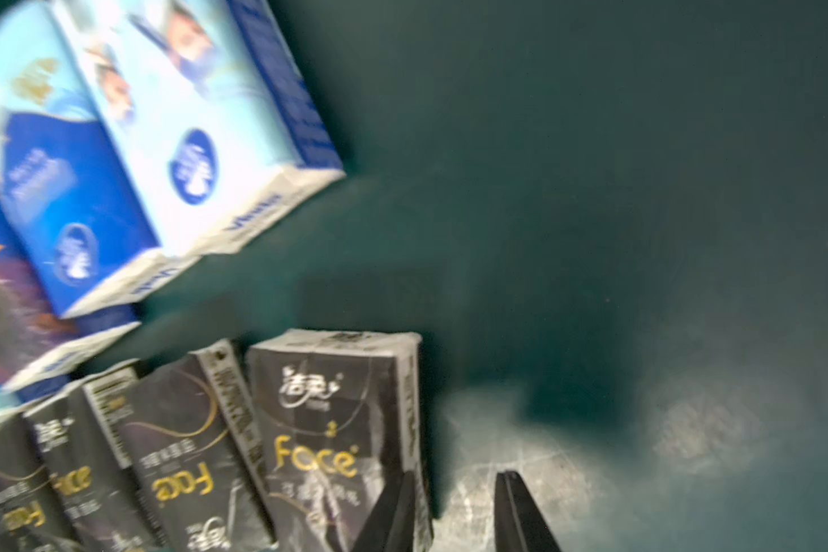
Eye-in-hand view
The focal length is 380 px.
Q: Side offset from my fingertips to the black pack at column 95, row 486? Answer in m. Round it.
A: 0.12 to the left
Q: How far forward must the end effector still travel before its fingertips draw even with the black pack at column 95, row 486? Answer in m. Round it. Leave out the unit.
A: 0.03
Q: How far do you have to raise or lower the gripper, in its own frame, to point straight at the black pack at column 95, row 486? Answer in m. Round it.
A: 0.03 down
